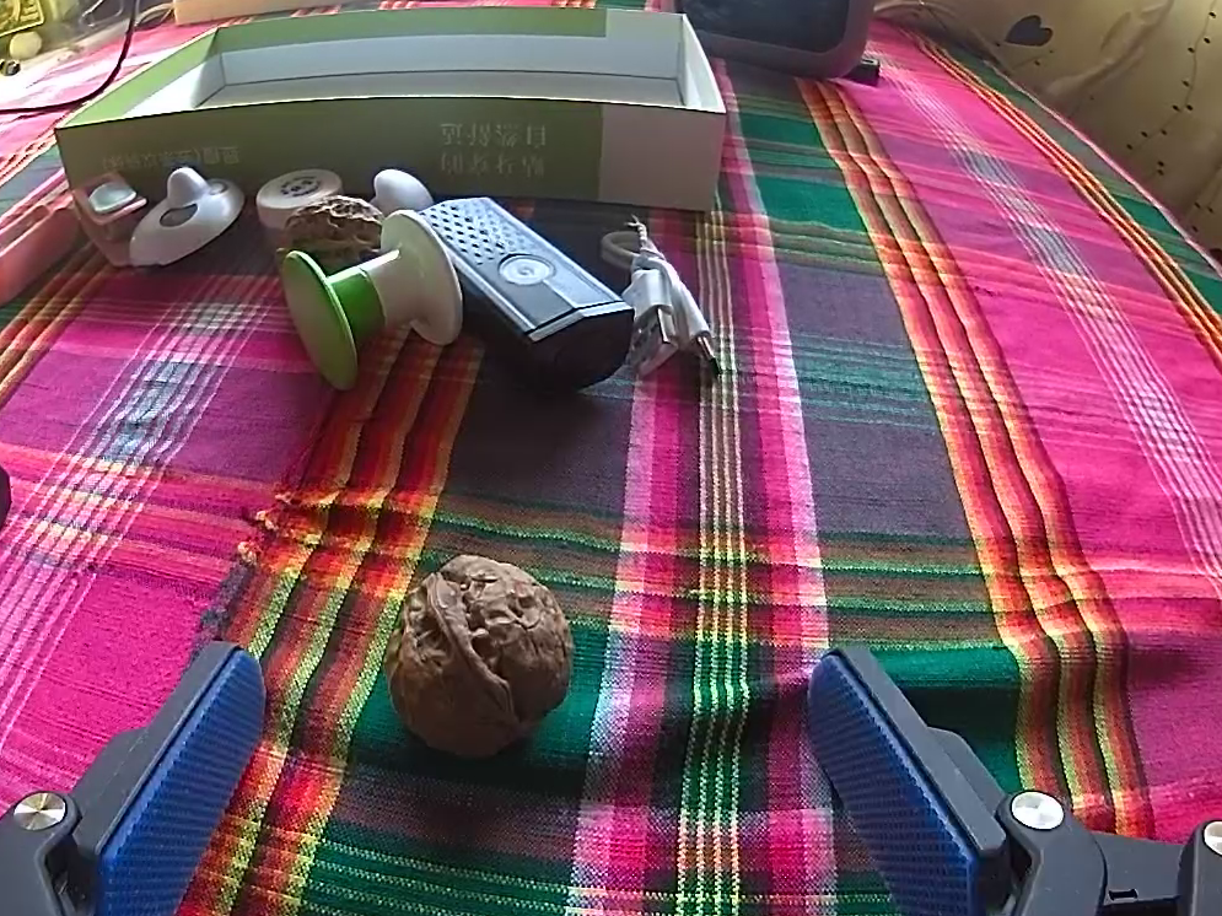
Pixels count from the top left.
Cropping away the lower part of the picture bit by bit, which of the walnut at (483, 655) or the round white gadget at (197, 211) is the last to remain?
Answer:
the round white gadget
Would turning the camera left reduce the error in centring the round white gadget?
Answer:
yes
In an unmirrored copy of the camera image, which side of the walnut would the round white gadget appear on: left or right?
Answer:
left
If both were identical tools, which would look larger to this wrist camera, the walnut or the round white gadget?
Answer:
the walnut
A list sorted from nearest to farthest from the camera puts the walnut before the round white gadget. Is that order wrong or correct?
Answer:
correct
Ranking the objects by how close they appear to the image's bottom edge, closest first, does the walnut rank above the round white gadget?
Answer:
yes
